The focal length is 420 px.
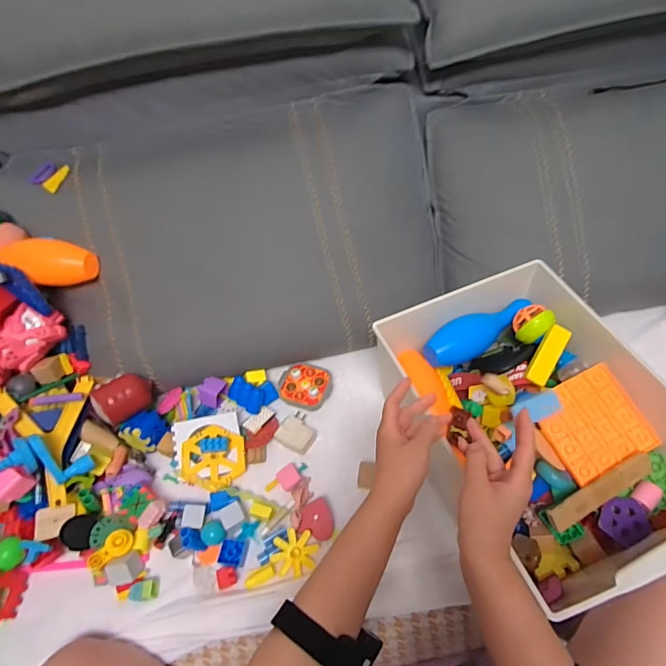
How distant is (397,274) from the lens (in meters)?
0.780

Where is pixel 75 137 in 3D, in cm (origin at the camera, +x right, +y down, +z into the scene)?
(-40.0, -30.2, 72.6)

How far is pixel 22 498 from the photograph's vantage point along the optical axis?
23.47 inches

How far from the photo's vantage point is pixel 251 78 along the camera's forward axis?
73.4 cm

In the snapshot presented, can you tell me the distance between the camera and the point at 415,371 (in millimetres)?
632

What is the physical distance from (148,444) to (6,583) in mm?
237

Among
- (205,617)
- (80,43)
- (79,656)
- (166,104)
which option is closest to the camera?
(79,656)

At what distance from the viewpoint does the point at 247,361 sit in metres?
0.748

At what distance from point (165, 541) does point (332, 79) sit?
75.7 cm

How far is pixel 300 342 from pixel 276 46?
46.6 centimetres

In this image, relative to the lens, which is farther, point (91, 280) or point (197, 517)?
point (91, 280)

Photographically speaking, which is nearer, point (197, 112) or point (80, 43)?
point (80, 43)

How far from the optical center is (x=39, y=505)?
1.964 ft

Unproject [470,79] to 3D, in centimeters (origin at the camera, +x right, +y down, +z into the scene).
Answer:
(23.7, -42.7, 74.6)

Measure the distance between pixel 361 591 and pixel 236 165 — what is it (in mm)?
659

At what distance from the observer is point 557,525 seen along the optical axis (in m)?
0.473

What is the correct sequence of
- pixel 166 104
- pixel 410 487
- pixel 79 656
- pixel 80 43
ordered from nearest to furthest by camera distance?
pixel 410 487 → pixel 79 656 → pixel 80 43 → pixel 166 104

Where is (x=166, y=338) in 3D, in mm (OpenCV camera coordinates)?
(-266, 13, 707)

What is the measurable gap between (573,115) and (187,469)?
83.9 cm

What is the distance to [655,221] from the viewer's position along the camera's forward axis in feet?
2.287

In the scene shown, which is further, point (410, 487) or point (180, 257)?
point (180, 257)

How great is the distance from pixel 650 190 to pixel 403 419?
23.65 inches

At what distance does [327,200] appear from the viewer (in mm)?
698
